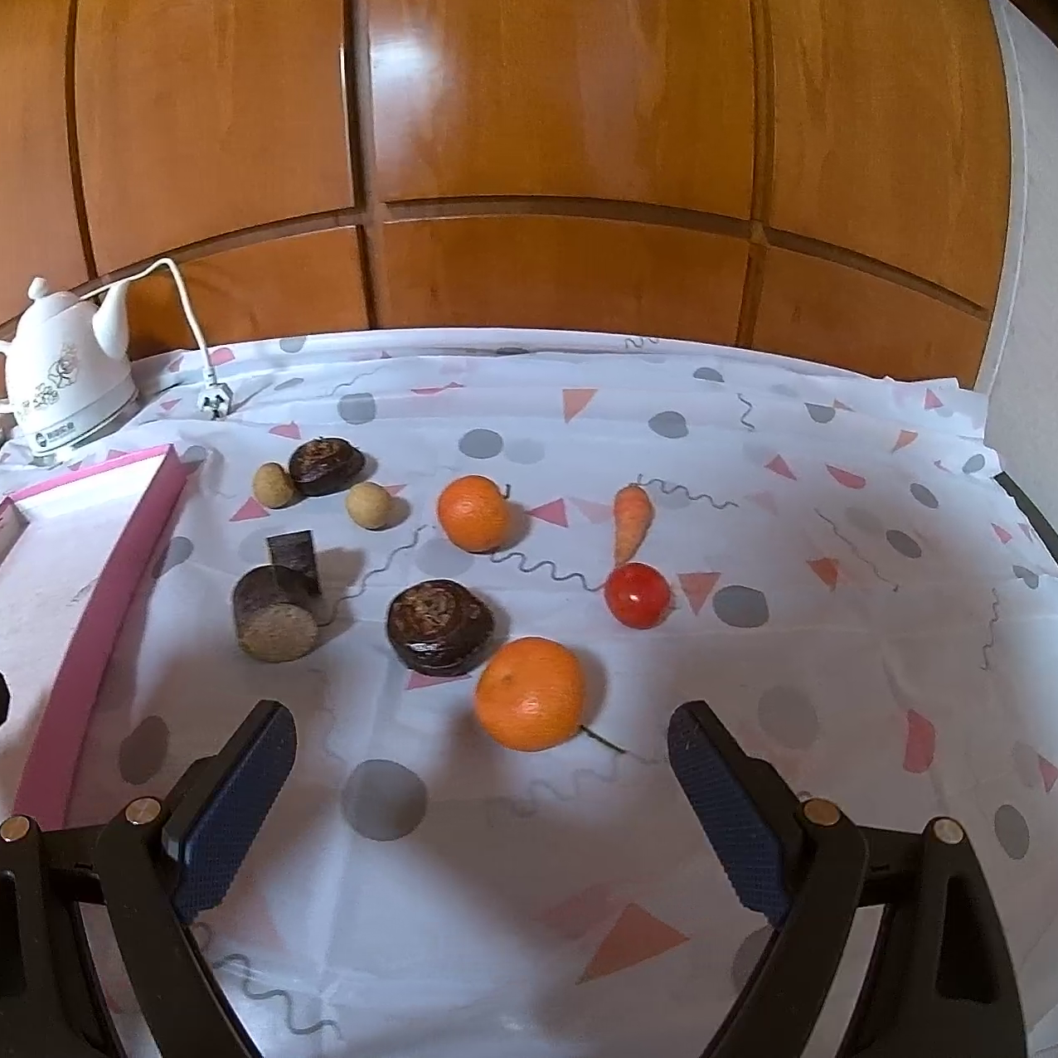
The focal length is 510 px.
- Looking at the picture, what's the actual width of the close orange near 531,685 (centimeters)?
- around 3.8 cm
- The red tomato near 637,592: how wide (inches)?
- around 1.1 in
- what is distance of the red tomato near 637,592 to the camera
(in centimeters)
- around 21.3 cm
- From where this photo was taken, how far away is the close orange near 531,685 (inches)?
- around 6.5 in
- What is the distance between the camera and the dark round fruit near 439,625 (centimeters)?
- around 19.7 cm
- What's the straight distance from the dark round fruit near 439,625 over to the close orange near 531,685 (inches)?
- around 1.9 in
